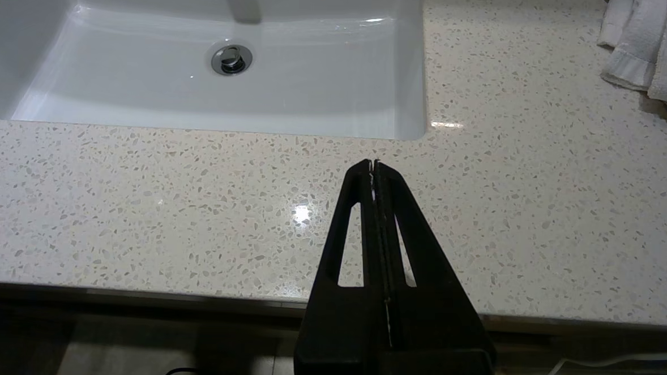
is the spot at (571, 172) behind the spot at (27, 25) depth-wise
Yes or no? No
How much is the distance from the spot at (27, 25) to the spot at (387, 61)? The segment joining the spot at (27, 25) and the spot at (387, 61) has a length of 44.0 centimetres.
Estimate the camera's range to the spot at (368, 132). The depth at the spot at (368, 132) is 40.6 centimetres.
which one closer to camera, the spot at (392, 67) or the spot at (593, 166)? Between the spot at (392, 67) and the spot at (593, 166), the lens is nearest to the spot at (593, 166).
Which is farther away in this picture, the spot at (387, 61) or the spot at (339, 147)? In this photo, of the spot at (387, 61) and the spot at (339, 147), the more distant one is the spot at (387, 61).
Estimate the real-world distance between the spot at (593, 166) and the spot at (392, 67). The segment joining the spot at (593, 166) and the spot at (392, 67) has a length of 26.0 centimetres.
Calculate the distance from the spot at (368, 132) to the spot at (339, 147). A straight line from the spot at (368, 132) to the spot at (339, 147) would be 16.3 centimetres long.
